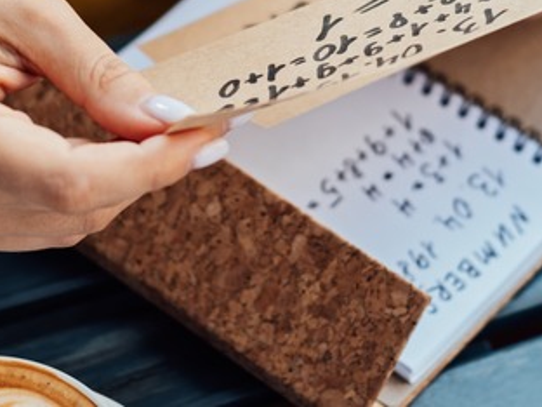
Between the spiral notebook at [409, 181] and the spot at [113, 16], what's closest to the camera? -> the spiral notebook at [409, 181]
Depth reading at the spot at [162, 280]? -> 67.1 cm
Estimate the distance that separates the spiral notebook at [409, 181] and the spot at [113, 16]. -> 20.0 cm
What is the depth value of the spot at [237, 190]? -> 66.9 cm
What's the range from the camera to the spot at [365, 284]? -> 65.1 cm
